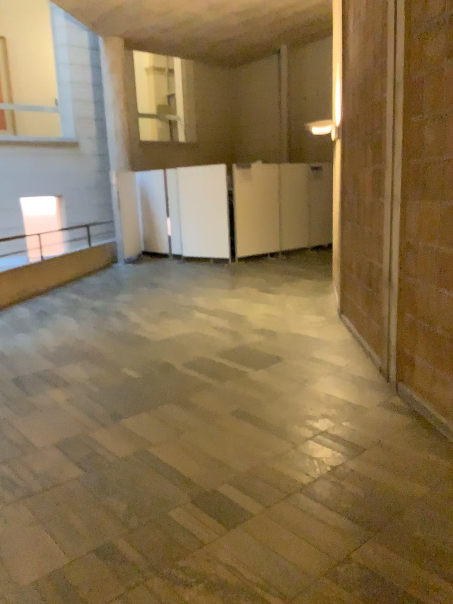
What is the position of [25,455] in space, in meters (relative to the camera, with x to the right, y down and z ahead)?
(-1.14, 0.92, 2.90)

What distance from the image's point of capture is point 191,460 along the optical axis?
9.11ft

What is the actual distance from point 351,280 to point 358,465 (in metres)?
2.39

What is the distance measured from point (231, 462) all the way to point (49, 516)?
0.94 metres

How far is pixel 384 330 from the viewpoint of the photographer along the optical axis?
3707 millimetres

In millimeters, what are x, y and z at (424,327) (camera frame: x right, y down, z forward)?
(1236, 202, 3141)

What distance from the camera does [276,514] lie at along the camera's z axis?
2.29 meters

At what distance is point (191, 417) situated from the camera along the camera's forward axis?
3291 mm

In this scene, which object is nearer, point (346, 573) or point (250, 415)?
point (346, 573)

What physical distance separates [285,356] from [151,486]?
204 centimetres

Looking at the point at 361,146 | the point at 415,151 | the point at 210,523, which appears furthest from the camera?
the point at 361,146

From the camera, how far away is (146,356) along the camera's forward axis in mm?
4480

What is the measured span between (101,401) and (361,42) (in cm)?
334

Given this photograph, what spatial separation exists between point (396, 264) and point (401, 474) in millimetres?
1461

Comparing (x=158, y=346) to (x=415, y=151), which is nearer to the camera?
(x=415, y=151)

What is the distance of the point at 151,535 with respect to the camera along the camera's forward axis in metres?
2.19

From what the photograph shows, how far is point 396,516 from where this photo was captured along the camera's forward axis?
2.24 m

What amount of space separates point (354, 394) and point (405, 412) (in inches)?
15.8

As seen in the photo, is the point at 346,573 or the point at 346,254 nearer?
the point at 346,573

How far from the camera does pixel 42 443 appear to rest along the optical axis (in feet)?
9.94

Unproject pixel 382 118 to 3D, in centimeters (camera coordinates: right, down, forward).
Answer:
(111, -125, 357)

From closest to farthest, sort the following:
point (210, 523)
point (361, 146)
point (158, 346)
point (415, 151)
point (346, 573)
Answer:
point (346, 573) → point (210, 523) → point (415, 151) → point (361, 146) → point (158, 346)

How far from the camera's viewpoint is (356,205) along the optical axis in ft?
14.4
